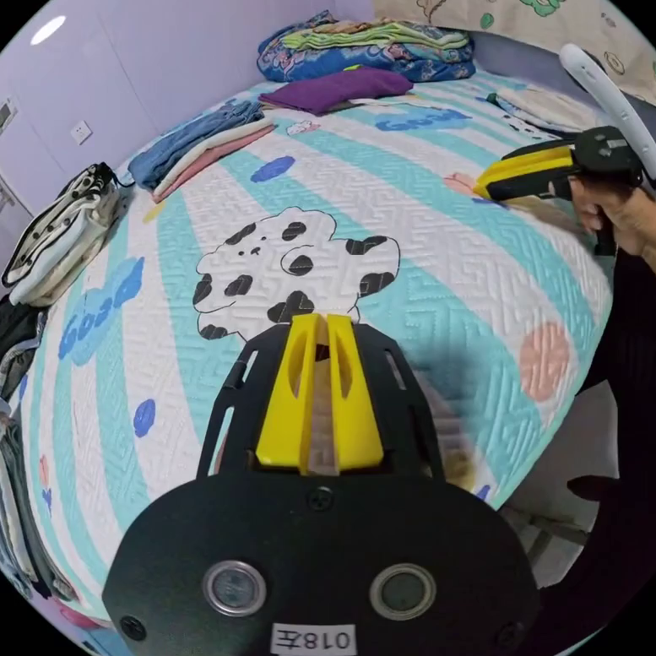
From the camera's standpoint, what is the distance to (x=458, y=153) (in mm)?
284

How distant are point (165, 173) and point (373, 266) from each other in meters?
0.522

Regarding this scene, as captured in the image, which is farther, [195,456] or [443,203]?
[443,203]

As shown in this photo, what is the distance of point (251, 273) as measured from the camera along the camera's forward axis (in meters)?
0.247

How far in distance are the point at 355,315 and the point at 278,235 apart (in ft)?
0.484

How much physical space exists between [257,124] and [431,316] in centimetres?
58.6

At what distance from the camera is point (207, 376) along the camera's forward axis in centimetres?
19.3

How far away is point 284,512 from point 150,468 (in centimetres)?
20.4

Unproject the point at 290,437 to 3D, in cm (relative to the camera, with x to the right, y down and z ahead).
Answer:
(-1.2, 3.3, 6.8)

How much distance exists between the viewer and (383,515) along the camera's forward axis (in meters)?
0.044

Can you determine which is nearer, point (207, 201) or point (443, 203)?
point (443, 203)

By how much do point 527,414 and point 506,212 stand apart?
0.224 meters

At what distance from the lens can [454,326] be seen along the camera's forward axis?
170 millimetres

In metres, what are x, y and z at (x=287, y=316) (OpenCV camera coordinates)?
(-0.036, -0.010, 0.209)

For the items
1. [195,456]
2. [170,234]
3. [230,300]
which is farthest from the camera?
[170,234]

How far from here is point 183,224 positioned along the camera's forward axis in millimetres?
329

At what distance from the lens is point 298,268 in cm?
23.6

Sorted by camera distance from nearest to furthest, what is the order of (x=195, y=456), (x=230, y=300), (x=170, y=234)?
1. (x=195, y=456)
2. (x=230, y=300)
3. (x=170, y=234)

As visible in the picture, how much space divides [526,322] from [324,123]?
0.557 meters

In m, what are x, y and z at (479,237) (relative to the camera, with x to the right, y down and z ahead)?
(0.155, -0.090, 0.202)

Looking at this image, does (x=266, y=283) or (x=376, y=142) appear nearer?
(x=266, y=283)

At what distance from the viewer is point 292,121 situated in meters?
0.452

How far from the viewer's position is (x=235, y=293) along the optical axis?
0.778 ft
